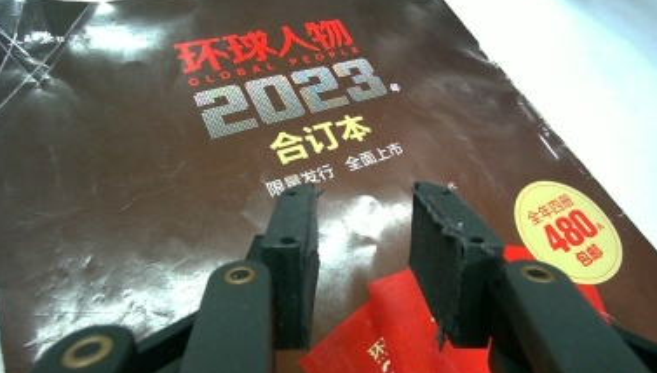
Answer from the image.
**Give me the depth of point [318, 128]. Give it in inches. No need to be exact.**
6 in

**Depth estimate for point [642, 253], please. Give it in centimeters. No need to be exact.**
15 cm

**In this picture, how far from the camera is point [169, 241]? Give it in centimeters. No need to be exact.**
12 cm

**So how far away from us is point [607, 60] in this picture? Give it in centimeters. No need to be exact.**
22 cm

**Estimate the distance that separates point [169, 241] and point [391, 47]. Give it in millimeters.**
132 mm

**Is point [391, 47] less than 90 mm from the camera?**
No

